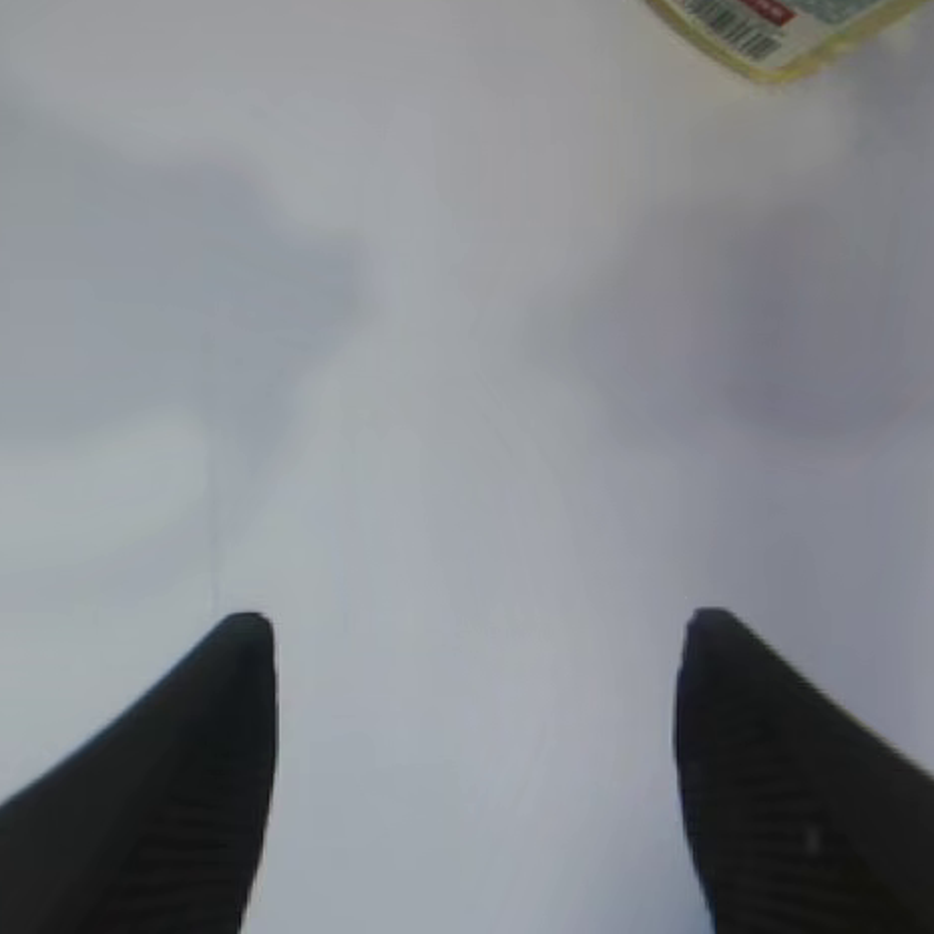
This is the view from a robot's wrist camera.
Compute the lateral displacement of the bottle from the center of the fingertips. Use millimeters.
Answer:
About 72 mm right.
Along the direction of approach, how far does the bottle lie ahead of the tips (millimeters)?
Answer:
Approx. 156 mm.
Camera frame question: should the TCP go up or down to point at the bottle?
Answer:
Should be up.
